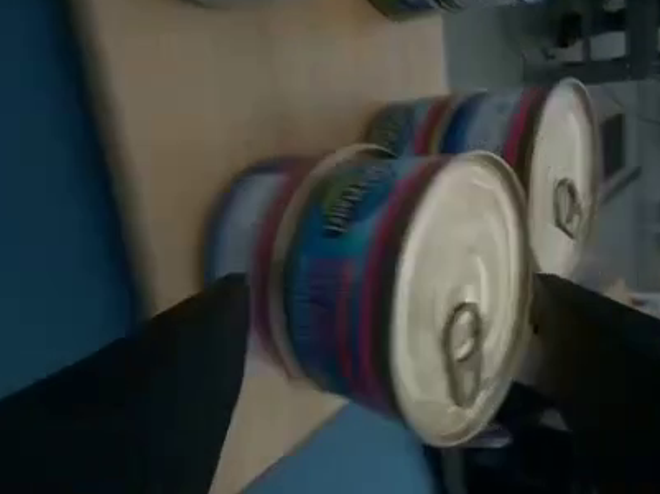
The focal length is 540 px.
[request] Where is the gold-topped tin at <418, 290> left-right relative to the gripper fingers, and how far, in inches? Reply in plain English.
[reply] Probably 0.4 in to the right.
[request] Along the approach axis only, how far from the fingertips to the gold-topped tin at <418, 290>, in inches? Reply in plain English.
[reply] Roughly 0.9 in.
